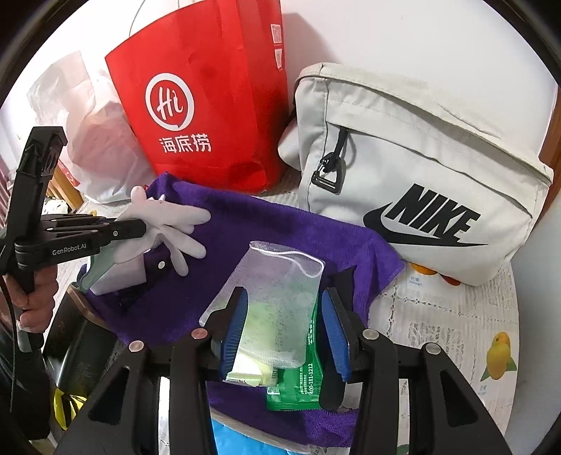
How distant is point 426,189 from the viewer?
158 millimetres

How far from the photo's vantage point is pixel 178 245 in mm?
220

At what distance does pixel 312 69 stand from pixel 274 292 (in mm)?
213

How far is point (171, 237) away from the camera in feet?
0.714

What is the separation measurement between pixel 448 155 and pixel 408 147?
0.042m

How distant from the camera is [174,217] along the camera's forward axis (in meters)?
0.220

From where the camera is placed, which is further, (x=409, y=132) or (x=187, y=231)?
(x=187, y=231)

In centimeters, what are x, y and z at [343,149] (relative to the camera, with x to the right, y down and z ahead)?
(5.5, -8.3, 18.5)

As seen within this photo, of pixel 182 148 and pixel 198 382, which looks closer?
pixel 198 382

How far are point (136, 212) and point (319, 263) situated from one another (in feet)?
0.663

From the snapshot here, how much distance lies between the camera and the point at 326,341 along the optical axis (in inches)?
6.31

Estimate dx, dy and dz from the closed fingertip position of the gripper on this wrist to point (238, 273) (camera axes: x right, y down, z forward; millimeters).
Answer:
(-45, -3, 69)

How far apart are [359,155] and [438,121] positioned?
0.281ft

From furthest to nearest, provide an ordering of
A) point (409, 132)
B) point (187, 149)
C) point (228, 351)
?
point (187, 149)
point (409, 132)
point (228, 351)

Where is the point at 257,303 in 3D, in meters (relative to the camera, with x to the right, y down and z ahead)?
(-0.024, 0.056, 0.178)

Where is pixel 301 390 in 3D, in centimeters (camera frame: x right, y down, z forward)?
(1.2, 11.9, 13.7)

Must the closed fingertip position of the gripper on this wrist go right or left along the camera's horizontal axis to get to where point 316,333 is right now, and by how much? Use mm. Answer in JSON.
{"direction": "right", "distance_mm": 25}

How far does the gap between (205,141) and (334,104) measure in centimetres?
16.4

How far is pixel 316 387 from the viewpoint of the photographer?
0.442ft

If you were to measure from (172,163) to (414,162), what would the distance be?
324mm

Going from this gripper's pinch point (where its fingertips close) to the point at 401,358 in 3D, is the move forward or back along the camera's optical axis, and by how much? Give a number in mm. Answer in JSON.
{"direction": "back", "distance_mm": 63}

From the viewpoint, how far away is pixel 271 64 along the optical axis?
0.649 ft

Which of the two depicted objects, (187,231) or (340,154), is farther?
(187,231)

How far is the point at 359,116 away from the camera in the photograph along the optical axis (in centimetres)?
16.0

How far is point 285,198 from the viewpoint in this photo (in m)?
0.305

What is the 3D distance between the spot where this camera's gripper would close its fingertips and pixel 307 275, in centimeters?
7.1

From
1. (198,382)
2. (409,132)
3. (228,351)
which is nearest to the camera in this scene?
(198,382)
